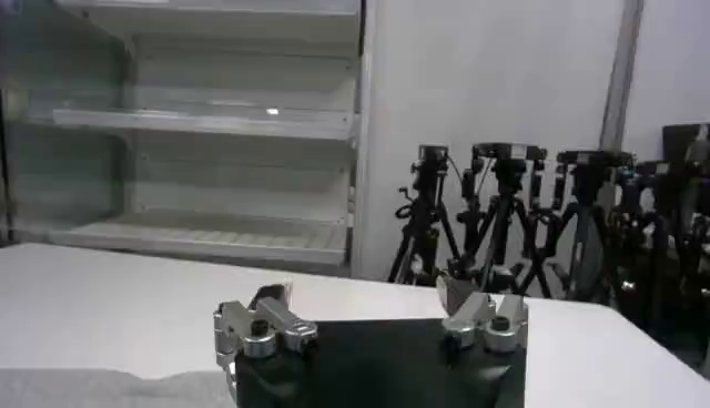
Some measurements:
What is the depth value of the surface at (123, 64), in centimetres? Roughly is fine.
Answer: about 140cm
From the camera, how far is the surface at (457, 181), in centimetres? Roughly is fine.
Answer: about 160cm
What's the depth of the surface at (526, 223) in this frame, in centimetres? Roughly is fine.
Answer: about 125cm
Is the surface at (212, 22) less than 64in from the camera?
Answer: yes
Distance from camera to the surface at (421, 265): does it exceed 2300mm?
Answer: no
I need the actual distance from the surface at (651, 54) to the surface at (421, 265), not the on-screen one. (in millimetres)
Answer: about 1408mm
